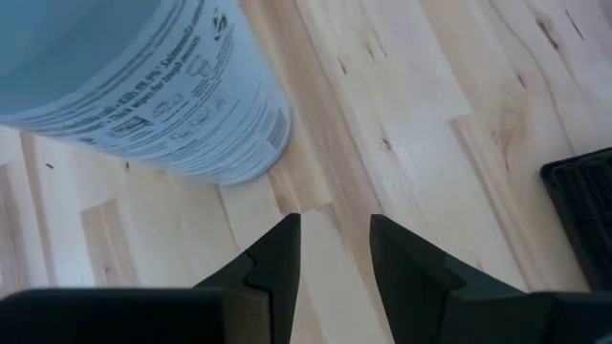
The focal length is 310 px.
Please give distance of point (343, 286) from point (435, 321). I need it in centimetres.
19.3 centimetres
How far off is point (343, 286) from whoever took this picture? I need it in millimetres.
245 millimetres
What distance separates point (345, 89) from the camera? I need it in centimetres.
26.7 centimetres
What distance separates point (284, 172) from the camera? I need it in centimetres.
26.4 centimetres
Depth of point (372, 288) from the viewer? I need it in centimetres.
24.2 centimetres
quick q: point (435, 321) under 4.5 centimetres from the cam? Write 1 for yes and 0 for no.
0
